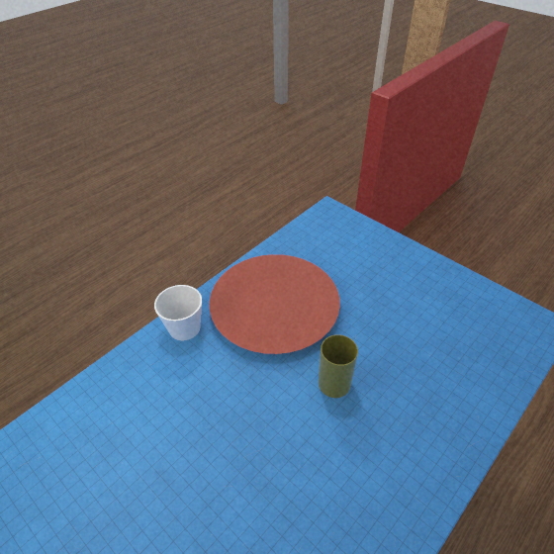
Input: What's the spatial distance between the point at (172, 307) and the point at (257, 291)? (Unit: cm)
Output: 18 cm
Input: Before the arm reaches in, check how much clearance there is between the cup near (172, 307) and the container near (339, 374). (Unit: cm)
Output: 24 cm
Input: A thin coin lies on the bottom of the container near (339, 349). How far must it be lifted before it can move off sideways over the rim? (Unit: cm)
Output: 10 cm
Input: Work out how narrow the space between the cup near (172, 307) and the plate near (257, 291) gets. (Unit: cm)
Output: 2 cm
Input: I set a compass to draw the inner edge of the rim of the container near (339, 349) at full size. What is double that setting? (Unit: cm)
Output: 6 cm
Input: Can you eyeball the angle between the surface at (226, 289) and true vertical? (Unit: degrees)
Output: 69°
